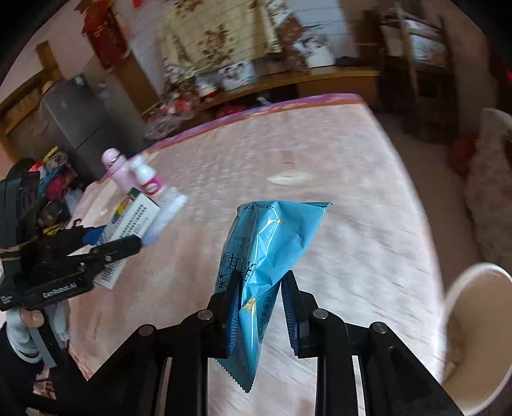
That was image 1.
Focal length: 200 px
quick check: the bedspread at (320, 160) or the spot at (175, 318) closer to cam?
Closer: the spot at (175, 318)
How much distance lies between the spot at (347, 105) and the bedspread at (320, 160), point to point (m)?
Just about 0.280 m.
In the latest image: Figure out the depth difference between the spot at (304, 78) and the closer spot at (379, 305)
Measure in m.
0.804 m more distance.
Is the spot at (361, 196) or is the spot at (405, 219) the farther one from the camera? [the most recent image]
The spot at (361, 196) is farther.
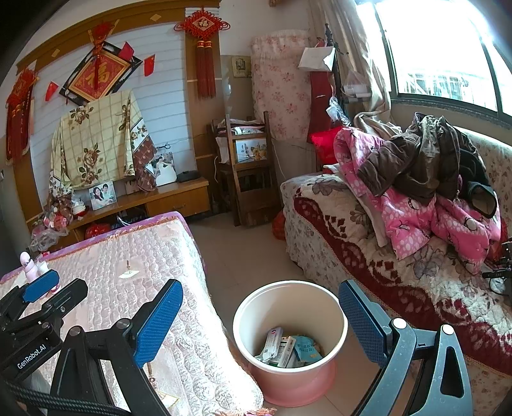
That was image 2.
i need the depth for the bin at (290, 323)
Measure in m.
Approximately 0.576 m.
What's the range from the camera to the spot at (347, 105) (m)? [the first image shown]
It's about 0.417 m away.
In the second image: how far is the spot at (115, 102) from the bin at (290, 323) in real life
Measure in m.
The distance is about 1.933 m.
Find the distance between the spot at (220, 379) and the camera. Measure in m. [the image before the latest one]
Around 0.155 m.
